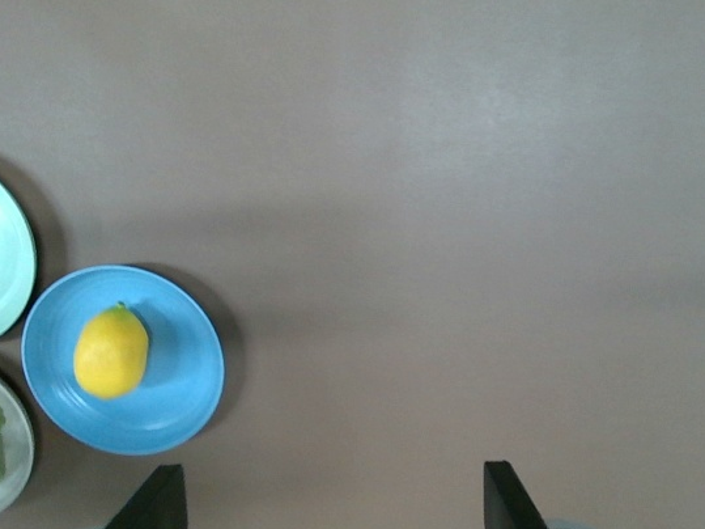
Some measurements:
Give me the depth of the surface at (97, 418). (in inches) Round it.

21 in

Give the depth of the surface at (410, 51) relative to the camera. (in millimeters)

458 mm

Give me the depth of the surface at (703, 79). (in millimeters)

453 mm

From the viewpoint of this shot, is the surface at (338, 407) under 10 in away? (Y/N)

N

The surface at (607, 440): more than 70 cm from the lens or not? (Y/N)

N

